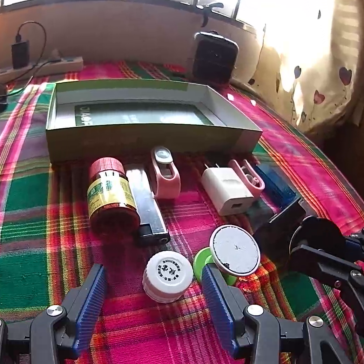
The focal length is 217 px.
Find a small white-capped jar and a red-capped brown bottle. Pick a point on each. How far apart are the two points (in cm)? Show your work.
Small white-capped jar: at (168, 279), depth ~ 11.3 cm
Red-capped brown bottle: at (110, 196), depth ~ 12.6 cm
Difference across the image ~ 5.7 cm
Depth difference = 12.6 - 11.3 = 1.3 cm
Distance = sqrt(difference across the image**2 + depth difference**2) = sqrt(5.7**2 + 1.3**2) = 5.8 cm
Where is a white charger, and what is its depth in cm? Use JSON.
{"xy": [228, 191], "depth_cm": 16.5}
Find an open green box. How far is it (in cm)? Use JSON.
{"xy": [150, 137], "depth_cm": 19.3}
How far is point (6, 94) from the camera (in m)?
0.268
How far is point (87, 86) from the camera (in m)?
0.256
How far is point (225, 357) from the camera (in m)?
0.102
